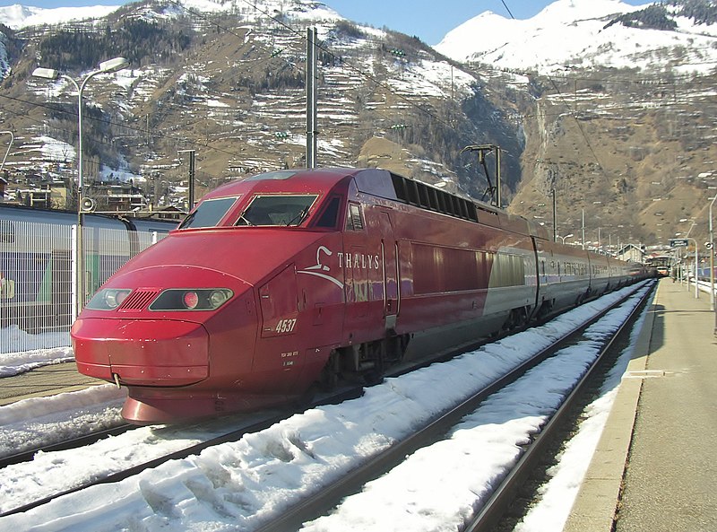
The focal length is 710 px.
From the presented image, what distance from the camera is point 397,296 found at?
10805 mm

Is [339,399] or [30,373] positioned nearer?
[339,399]

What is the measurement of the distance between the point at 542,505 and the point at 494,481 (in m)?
0.51

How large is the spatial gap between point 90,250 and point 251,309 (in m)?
10.7

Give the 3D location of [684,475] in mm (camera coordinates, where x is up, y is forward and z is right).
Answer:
(-1839, 6258, 2856)

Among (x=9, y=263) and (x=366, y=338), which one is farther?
(x=9, y=263)

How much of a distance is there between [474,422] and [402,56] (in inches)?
734

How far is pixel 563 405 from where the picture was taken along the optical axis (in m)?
9.55

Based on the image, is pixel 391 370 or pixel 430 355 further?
pixel 430 355

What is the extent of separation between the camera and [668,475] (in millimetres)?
6246

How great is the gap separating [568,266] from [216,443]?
24.1m

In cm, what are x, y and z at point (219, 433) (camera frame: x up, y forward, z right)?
(-185, 787, -154)

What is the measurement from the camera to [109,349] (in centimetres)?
701

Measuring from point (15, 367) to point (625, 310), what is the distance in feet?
85.5

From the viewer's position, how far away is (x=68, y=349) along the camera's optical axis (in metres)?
14.7

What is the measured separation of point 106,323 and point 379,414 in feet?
10.3

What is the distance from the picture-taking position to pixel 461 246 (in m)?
14.4

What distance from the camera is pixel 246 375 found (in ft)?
24.2

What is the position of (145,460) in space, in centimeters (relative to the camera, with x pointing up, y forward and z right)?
(-189, 694, -207)

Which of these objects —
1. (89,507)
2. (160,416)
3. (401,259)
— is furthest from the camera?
(401,259)

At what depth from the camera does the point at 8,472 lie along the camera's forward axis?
6.25 meters

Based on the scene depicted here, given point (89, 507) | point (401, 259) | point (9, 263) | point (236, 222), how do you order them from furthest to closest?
point (9, 263) > point (401, 259) > point (236, 222) > point (89, 507)

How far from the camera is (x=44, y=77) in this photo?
63.6 feet
